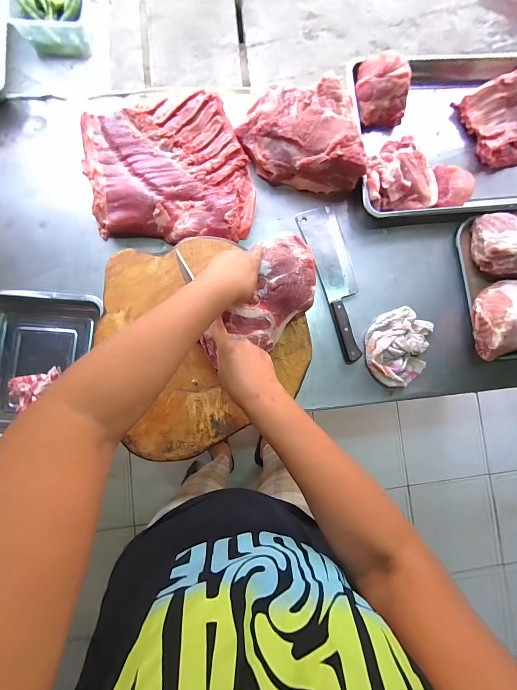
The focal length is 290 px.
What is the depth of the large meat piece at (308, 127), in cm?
65.3
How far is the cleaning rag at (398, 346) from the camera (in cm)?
65.6
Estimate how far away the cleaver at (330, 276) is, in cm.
67.3
